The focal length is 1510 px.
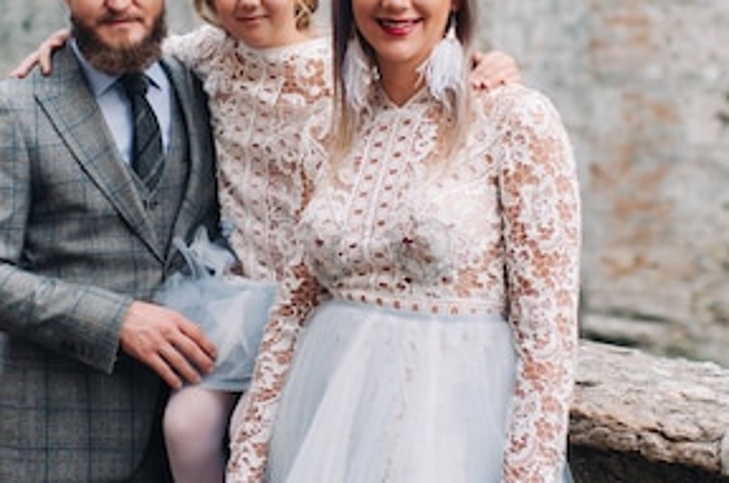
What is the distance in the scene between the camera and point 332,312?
2.03 meters

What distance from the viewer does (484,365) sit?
1940 millimetres

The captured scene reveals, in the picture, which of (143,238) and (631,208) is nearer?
(143,238)

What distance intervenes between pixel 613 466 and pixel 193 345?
643mm

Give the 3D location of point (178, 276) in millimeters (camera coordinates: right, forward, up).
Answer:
(-293, 2376, -56)

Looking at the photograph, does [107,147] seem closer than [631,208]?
Yes

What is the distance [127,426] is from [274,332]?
1.20 ft

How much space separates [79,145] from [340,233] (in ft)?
1.77

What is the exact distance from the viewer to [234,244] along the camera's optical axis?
241 centimetres

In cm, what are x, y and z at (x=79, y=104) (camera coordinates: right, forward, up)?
(-45, 235, 22)

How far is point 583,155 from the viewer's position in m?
11.3

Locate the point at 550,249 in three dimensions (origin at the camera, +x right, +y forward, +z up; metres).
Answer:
(0.23, 1.89, -0.01)

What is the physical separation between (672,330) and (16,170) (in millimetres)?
9103

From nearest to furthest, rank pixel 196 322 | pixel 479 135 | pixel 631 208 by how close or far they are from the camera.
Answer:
pixel 479 135
pixel 196 322
pixel 631 208

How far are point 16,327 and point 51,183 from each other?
234 millimetres

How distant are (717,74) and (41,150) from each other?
8.82m

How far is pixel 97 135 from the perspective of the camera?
234 centimetres

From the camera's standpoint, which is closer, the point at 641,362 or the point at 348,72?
the point at 348,72

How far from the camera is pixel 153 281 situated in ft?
7.74

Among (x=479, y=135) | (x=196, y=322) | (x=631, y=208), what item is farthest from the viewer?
(x=631, y=208)

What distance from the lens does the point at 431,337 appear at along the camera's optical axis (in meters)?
1.95

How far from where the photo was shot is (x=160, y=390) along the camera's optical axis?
7.85ft

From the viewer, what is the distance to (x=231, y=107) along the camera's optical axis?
2438 mm
